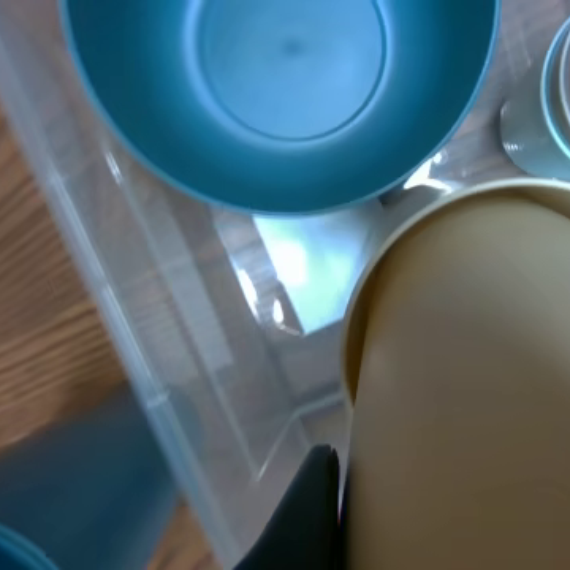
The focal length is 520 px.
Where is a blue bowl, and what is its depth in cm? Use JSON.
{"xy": [281, 102], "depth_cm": 26.3}
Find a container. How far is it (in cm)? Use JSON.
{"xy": [220, 284], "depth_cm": 30.4}
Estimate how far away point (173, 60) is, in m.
0.244
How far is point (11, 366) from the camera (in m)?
0.310
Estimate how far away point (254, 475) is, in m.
0.222
